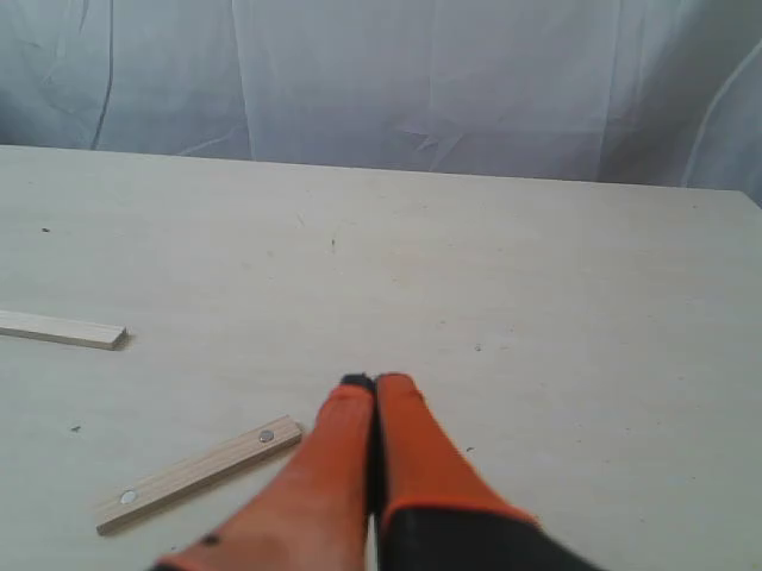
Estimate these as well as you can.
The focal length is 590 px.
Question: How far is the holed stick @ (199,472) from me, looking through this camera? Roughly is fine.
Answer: 32 centimeters.

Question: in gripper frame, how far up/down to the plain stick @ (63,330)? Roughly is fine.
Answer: 12 centimeters down.

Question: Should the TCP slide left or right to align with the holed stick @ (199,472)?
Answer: Left.

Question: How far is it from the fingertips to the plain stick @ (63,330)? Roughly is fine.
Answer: 36 centimeters.

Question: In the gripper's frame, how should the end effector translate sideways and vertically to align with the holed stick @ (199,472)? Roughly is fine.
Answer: 10 centimeters left and 15 centimeters down.

